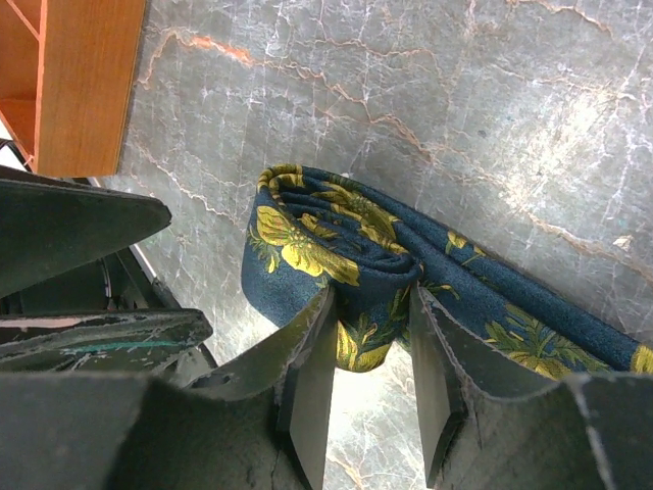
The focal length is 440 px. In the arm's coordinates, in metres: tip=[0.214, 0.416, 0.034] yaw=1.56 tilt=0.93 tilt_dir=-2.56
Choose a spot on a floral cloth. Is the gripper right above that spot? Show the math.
Floral cloth: pixel (337, 235)
Going straight down, the gripper lands at: (373, 295)
Error right in the picture ≈ -0.013 m
Error up in the picture ≈ 0.020 m
Picture right, in the arm's axes = (cos(yaw), sin(yaw)) = (cos(1.56), sin(1.56)) = (0.011, 1.000)
Picture up, in the arm's axes = (-sin(yaw), cos(yaw)) = (-1.000, 0.011)
Move = error right * picture right + error up * picture up = -0.013 * (0.011, 1.000) + 0.020 * (-1.000, 0.011) = (-0.020, -0.013) m
Goal = tip + move = (0.214, 0.416) + (-0.020, -0.013) = (0.194, 0.403) m
Distance to move = sqrt((-0.020)^2 + (-0.013)^2) = 0.024 m
Lined up (within 0.02 m)? 0.024 >= 0.02, so no
